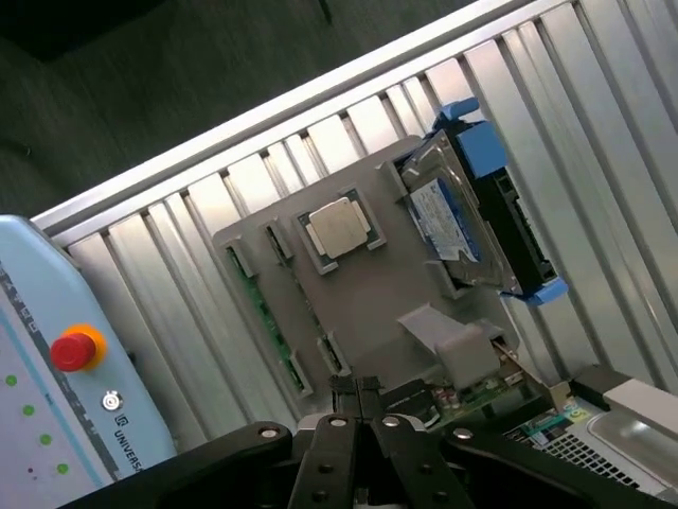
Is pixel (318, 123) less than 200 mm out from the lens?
Nope
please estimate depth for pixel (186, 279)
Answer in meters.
Close to 0.376 m.
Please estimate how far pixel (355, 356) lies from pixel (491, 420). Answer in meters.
The distance is about 0.137 m.
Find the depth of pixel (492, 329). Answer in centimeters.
34.8 cm.
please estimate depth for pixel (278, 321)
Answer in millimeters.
Estimated at 370 mm.
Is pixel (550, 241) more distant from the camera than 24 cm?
Yep
